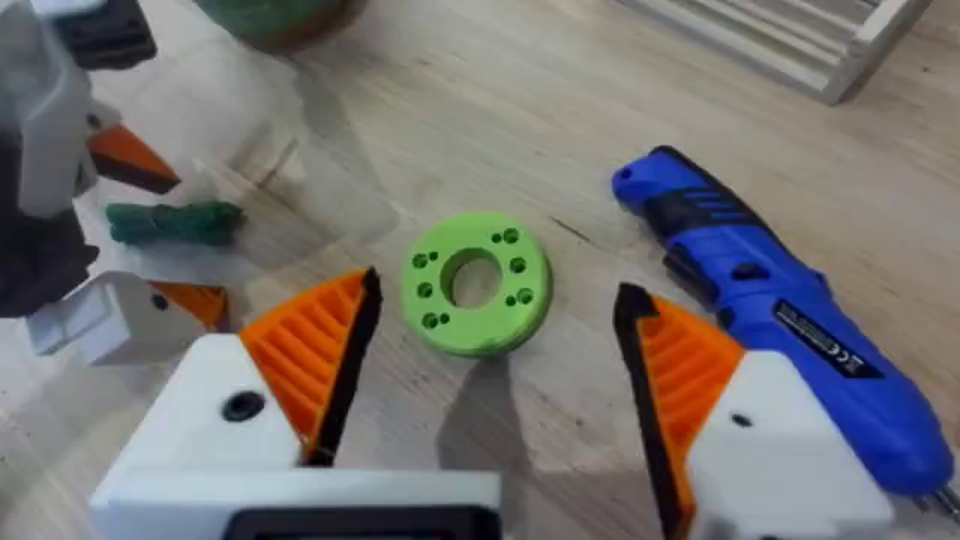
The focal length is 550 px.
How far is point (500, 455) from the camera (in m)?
0.30
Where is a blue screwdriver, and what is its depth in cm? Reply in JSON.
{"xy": [780, 321], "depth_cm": 25.5}
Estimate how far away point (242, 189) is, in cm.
40.5
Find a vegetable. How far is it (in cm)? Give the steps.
Location: (174, 224)
Edges: (110, 224), (242, 224)
Size in pixels = 242 - 110 = 132 px
Actual size: about 9.4 cm
Distance = focal length * actual size / size in pixels = 550 * 9.4 / 132 = 39.2 cm
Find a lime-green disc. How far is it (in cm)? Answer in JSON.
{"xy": [477, 281], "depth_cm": 33.8}
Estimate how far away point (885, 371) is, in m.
0.24
